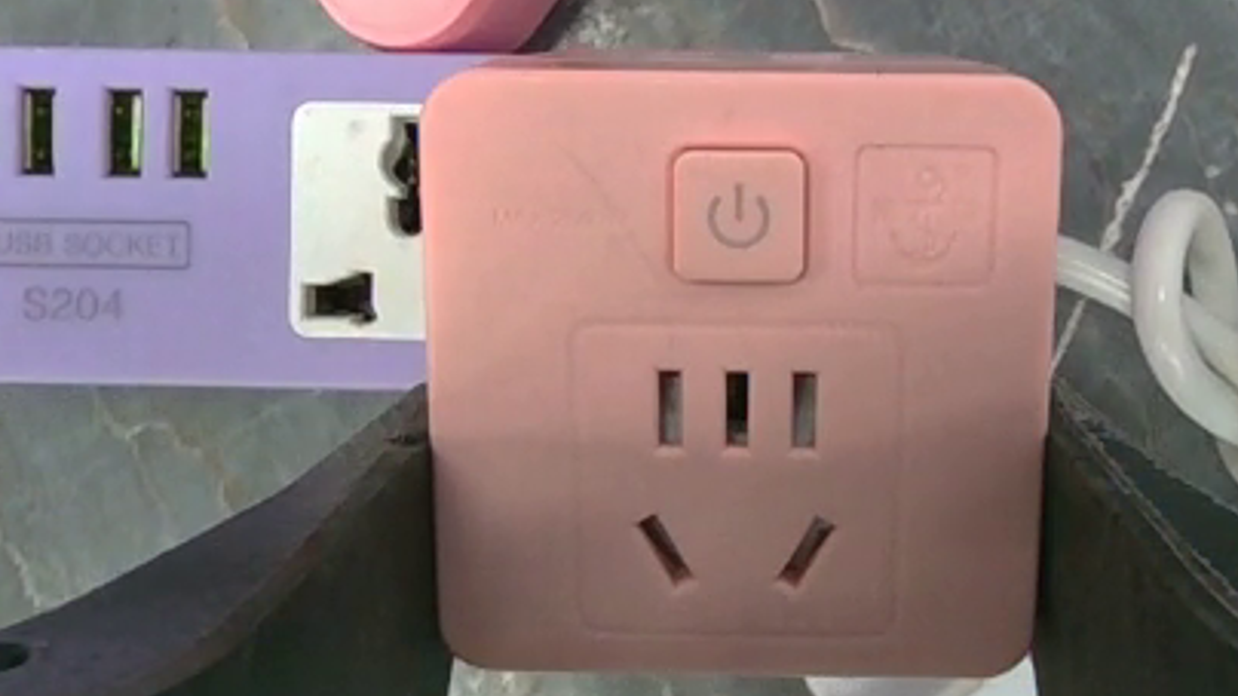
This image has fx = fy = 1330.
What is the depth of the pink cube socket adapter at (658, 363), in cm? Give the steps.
True size ≈ 5.9 cm
Edge pixels: (429, 360), (1045, 370)
Size in the image = √((1045 - 429)² + (370 - 360)²) = 616 px
Distance from the camera = focal length · true size / size in the image = 1330 · 5.9 / 616 = 12.7 cm
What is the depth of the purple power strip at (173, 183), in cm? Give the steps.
True size ≈ 4.9 cm
Edge pixels: (171, 383), (176, 49)
Size in the image = √((176 - 171)² + (383 - 49)²) = 334 px
Distance from the camera = focal length · true size / size in the image = 1330 · 4.9 / 334 = 19.5 cm
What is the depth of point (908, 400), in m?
0.13
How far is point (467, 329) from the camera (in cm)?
12.7
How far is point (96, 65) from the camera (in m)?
0.19
